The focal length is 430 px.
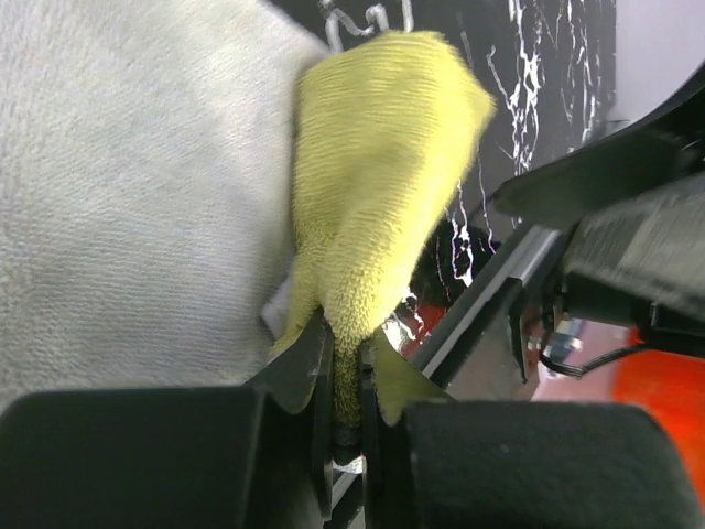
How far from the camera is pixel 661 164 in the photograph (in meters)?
0.181

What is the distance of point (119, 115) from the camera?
111 millimetres

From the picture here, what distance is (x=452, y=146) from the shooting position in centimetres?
12.6

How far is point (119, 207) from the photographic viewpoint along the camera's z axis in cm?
11.4

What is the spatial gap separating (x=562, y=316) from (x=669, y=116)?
0.789 ft

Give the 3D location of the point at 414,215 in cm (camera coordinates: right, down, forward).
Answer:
(1.7, -1.5, 12.4)

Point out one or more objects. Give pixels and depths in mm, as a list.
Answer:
- yellow towel (386, 165): 124 mm

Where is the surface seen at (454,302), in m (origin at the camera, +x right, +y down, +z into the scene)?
(0.061, 0.021, 0.260)

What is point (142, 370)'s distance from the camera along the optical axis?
0.124 m

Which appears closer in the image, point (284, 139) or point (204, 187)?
point (204, 187)

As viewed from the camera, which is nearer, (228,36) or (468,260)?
(228,36)

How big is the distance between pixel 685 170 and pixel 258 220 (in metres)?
0.179

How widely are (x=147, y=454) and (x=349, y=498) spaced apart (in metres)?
0.207

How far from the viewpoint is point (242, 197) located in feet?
0.465

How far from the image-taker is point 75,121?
0.104 metres

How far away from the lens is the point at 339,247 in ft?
0.409

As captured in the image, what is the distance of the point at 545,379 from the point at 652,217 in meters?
0.344

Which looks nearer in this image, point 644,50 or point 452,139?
point 452,139
